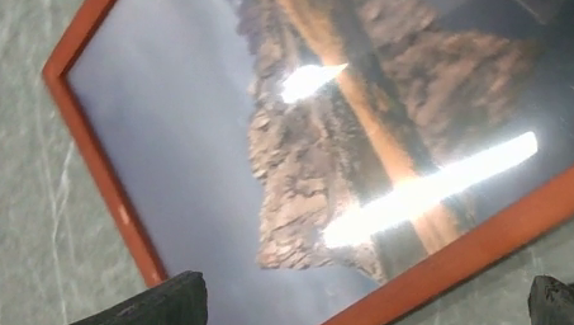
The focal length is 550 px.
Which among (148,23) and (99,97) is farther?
(99,97)

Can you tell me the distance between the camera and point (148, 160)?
0.463 metres

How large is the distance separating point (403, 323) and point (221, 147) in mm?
179

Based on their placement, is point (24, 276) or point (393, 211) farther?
point (24, 276)

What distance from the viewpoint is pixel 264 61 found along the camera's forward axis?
1.242ft

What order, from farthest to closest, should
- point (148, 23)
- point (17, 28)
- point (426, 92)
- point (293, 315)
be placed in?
point (17, 28), point (148, 23), point (293, 315), point (426, 92)

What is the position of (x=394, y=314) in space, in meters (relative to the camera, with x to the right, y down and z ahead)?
(0.066, 0.093, 0.326)

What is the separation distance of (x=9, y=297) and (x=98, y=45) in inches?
12.82

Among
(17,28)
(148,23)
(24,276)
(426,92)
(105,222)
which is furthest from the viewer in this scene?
(24,276)

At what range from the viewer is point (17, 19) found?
580 millimetres

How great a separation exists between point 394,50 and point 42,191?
410mm

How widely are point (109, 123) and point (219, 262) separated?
0.156 m

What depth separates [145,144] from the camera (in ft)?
1.522

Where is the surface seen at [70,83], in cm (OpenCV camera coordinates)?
(-18.4, -6.7, 52.5)

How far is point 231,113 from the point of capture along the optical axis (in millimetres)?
402

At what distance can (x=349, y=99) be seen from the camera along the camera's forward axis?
33.8cm

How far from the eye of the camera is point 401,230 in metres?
0.320

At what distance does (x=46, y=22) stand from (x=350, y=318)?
1.285ft

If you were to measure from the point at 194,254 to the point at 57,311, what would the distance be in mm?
234

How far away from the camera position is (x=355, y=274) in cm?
34.4

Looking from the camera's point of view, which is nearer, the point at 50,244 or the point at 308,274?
the point at 308,274

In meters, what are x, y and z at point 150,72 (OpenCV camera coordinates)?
(-0.101, -0.067, 0.453)

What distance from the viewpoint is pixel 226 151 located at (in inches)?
16.08
